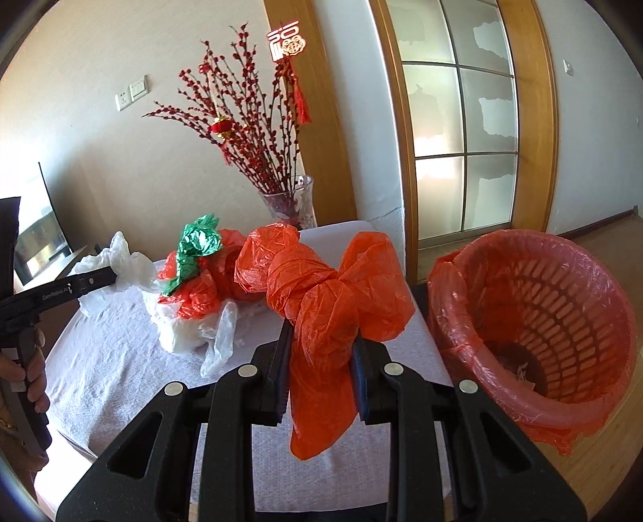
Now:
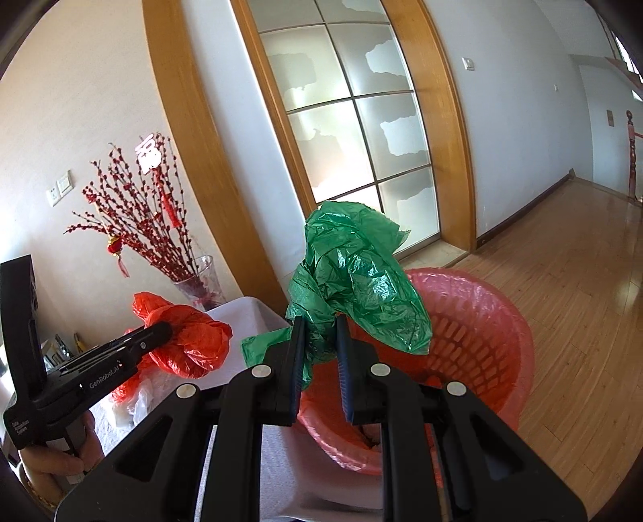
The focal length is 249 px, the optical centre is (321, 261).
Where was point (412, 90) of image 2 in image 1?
[512, 76]
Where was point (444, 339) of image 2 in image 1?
[546, 314]
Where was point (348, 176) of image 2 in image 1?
[441, 139]
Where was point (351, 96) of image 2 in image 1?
[455, 64]
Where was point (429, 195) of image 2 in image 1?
[509, 183]
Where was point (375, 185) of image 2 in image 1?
[463, 156]
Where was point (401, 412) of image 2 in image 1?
on the gripper
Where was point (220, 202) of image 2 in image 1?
[318, 130]
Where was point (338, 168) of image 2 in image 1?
[433, 129]
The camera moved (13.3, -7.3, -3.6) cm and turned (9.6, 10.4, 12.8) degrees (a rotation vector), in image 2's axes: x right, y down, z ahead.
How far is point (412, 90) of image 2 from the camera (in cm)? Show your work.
In image 1: (512, 76)
Lens distortion: too large to triangulate
Depth ≈ 120.6 cm
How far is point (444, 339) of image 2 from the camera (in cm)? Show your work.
In image 1: (546, 314)
Lens distortion: too large to triangulate
Depth ≈ 37.2 cm
